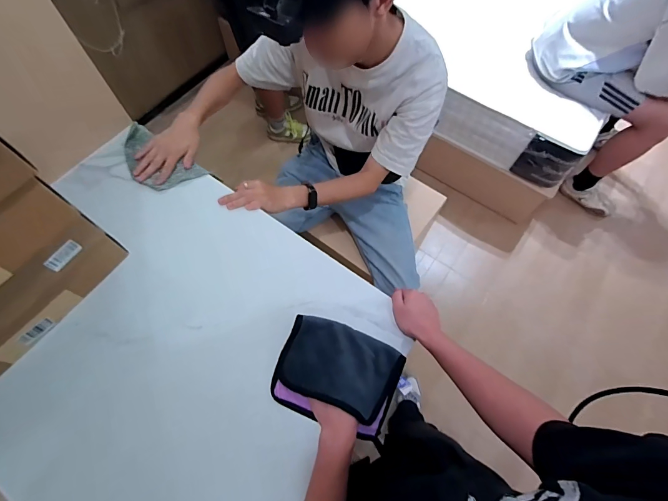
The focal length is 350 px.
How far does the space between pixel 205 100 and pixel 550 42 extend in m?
1.280

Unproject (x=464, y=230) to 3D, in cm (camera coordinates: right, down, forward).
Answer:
(62.4, -9.4, 166.6)

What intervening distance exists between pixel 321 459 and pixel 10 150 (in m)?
0.544

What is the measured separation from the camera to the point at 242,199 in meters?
0.706

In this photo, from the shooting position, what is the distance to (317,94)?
2.805 feet

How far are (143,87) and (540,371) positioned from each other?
7.417 feet

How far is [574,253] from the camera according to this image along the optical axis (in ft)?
5.060

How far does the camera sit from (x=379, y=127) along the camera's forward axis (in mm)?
815

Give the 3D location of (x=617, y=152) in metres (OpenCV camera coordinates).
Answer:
(1.145, -0.397, 1.402)

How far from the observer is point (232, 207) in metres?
0.708

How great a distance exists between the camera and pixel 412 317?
0.584 m

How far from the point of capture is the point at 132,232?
662 mm

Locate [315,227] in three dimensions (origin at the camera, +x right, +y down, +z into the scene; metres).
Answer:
(-0.061, -0.077, 1.148)

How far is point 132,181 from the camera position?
724 millimetres

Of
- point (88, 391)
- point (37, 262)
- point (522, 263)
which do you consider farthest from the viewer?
point (522, 263)

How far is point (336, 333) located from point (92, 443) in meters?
0.439

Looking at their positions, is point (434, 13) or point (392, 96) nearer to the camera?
point (392, 96)

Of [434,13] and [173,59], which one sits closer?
[173,59]

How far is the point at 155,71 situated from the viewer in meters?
1.752

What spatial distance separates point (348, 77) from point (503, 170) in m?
0.954

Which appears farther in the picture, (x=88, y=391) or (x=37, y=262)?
(x=88, y=391)

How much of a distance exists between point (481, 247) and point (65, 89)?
5.005ft

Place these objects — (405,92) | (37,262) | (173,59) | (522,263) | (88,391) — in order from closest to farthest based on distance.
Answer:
(37,262) < (88,391) < (405,92) < (522,263) < (173,59)
